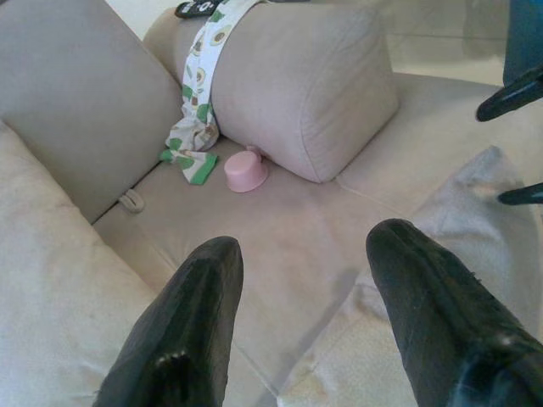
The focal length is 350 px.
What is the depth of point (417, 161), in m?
0.503
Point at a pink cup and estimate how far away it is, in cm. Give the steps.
Position in the image: (246, 171)
Endpoints: (238, 152), (252, 190)
Size in pixels = sqrt((252 - 238)**2 + (190 - 152)**2) = 40 px
Actual size ~ 7.5 cm
Distance = focal length * actual size / size in pixels = 350 * 7.5 / 40 = 65.6 cm
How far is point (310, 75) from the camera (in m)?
0.470
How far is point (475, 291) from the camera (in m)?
0.065
